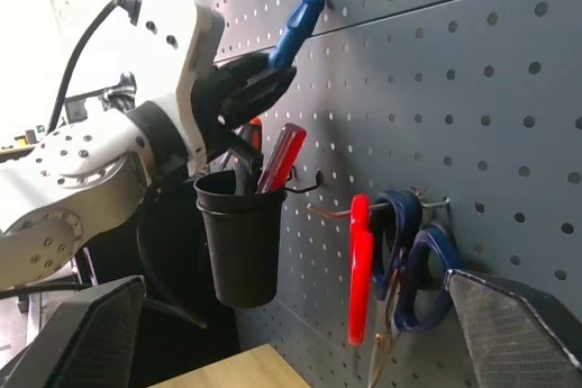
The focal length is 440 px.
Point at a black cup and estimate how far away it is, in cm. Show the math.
Position in the image: (242, 223)
Edges: (207, 239), (279, 239)
Apparent size = 279 - 207 = 72 px
Physical size ~ 6.4 cm
Distance from the camera = focal length * physical size / apparent size = 440 * 6.4 / 72 = 39.1 cm
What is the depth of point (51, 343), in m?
0.071
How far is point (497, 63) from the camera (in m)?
0.206
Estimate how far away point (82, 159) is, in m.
0.248
